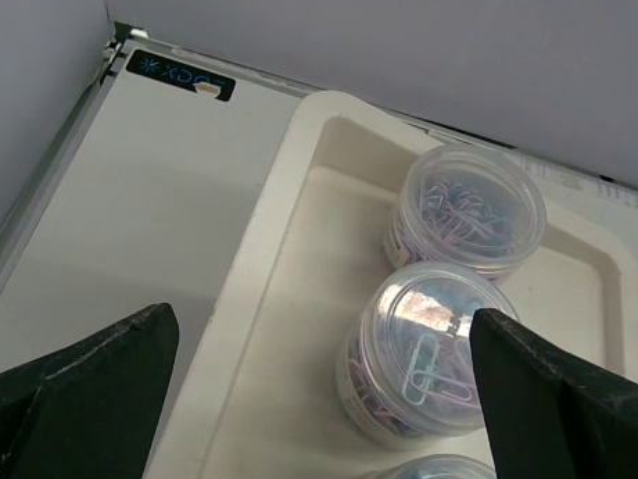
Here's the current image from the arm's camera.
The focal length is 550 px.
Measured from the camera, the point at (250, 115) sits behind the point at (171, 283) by 107 mm.
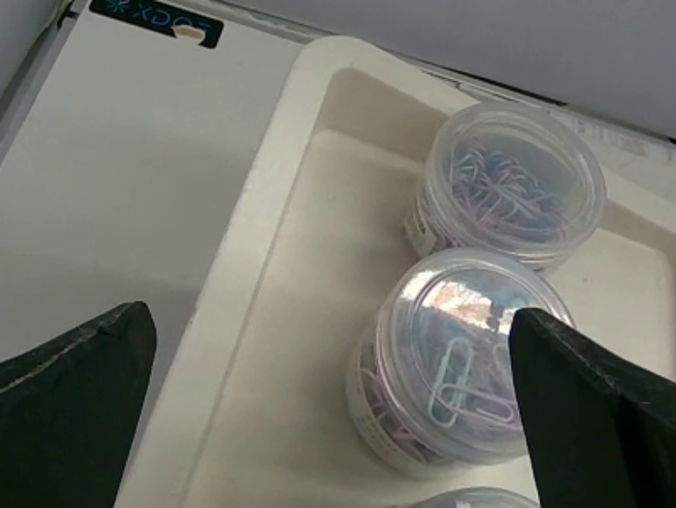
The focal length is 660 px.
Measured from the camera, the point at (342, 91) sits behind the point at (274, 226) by 41 mm.
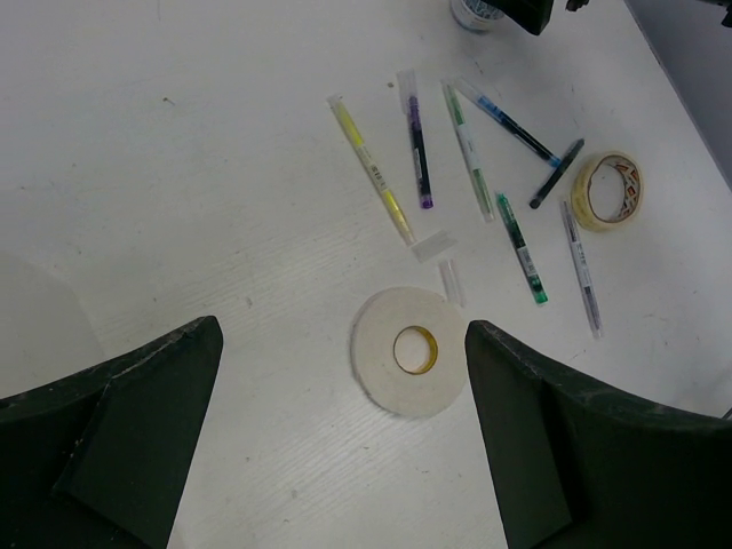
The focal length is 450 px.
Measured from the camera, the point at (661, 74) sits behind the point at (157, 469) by 471 mm.
